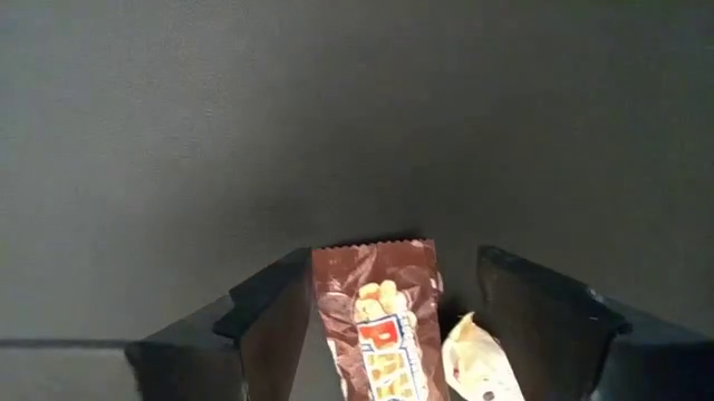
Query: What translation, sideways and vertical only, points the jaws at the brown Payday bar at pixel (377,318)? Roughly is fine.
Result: 0 cm left; 2 cm down
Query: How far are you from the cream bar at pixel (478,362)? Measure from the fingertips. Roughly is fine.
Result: 5 cm
